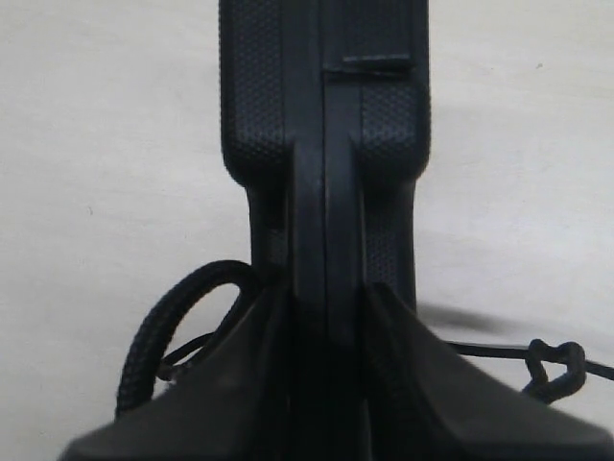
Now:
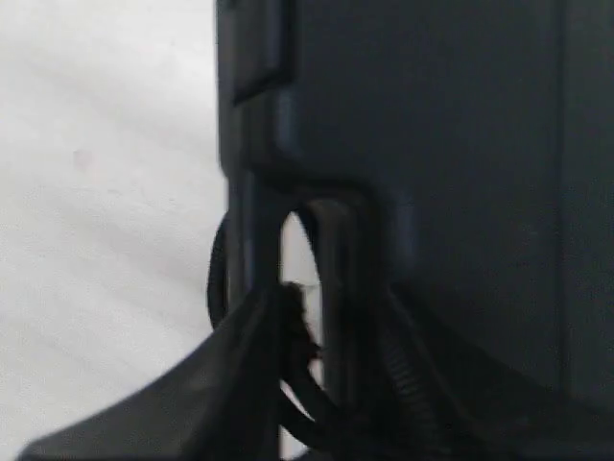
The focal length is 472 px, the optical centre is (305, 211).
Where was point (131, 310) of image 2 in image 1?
out of view
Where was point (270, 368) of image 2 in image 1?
on the gripper
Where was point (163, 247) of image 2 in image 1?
out of view
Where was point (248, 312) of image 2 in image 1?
on the gripper
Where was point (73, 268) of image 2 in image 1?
out of view
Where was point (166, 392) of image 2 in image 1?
on the gripper
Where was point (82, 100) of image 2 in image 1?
out of view
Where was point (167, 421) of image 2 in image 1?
on the gripper
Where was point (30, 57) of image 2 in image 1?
out of view
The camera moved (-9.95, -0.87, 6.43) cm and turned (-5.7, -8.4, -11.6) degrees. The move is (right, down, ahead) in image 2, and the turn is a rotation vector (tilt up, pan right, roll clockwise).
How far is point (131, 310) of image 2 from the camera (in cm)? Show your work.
Same point in image 1: out of view, so can't triangulate
Estimated depth ≈ 33.2 cm
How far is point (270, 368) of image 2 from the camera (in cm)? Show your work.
Same point in image 1: it moves with the camera, so can't triangulate
Estimated depth ≈ 11.4 cm
